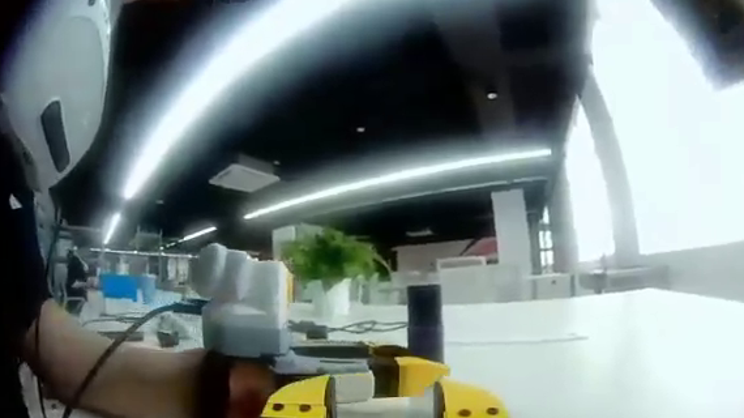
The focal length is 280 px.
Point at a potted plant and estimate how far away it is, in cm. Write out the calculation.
Position in the image: (325, 259)
Edge pixels: (309, 283), (372, 245)
Size in pixels = sqrt((372 - 309)^2 + (283 - 245)^2) = 74 px
True size ≈ 25.4 cm
Distance from the camera = focal length * true size / size in pixels = 280 * 25.4 / 74 = 96.1 cm
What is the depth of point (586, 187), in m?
2.636
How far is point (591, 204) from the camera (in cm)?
254.7
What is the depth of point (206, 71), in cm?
169.6
